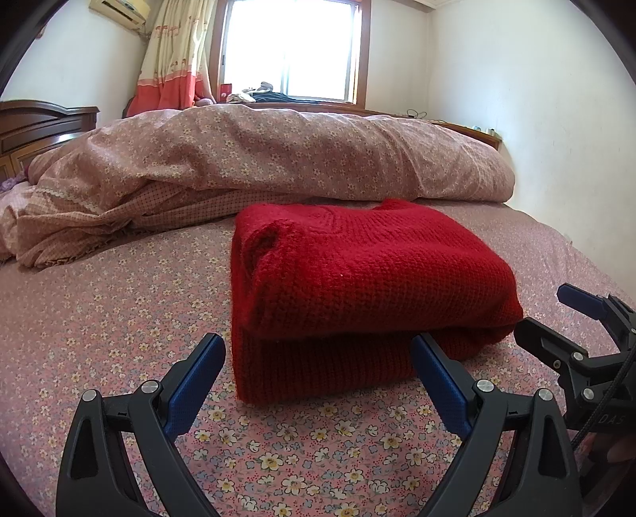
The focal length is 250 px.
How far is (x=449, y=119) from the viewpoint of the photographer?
6.004 ft

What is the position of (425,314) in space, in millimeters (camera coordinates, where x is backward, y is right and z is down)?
(-118, 56, 25)

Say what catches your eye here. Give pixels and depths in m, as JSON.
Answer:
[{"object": "floral bed sheet", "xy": [119, 318], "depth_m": 0.175}, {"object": "rolled floral duvet", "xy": [278, 159], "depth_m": 0.329}, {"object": "red knitted sweater", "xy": [358, 286], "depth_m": 0.106}]

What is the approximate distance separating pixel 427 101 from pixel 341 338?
2.97 m

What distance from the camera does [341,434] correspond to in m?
0.12

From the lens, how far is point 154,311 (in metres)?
0.19

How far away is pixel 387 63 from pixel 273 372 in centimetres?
290.8

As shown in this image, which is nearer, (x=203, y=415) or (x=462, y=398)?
(x=462, y=398)

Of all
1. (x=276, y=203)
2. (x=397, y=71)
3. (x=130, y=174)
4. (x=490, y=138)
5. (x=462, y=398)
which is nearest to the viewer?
(x=462, y=398)

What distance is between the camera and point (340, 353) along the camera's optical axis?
0.14 meters

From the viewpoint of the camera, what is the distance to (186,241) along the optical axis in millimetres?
287

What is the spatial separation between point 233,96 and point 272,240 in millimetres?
2206

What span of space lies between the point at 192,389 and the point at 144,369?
4.51 inches

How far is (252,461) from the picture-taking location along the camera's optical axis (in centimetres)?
10.2

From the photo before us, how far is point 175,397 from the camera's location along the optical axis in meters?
0.06

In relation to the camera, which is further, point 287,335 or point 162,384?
point 287,335

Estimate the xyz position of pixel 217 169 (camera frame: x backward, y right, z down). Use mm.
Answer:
(-290, -134, -130)

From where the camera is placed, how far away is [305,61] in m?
1.84
